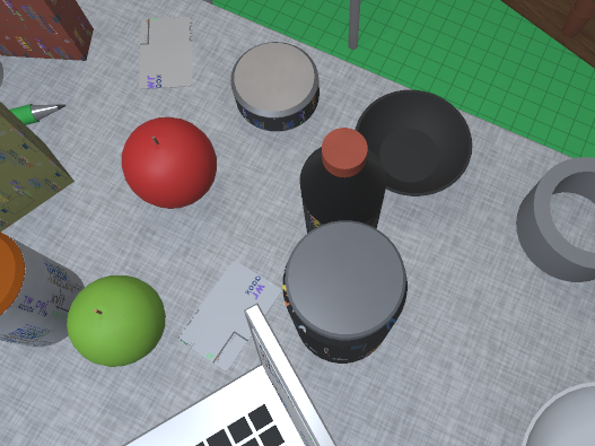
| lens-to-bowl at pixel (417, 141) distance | 532 millimetres |
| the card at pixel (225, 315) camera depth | 489 millimetres |
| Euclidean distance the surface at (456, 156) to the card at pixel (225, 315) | 262 millimetres |
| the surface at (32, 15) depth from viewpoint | 530 millimetres |
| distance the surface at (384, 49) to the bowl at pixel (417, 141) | 1133 millimetres |
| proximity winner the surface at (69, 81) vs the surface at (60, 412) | The surface at (60, 412) |
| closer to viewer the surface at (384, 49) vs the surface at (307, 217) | The surface at (307, 217) |
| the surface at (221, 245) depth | 513 millimetres |
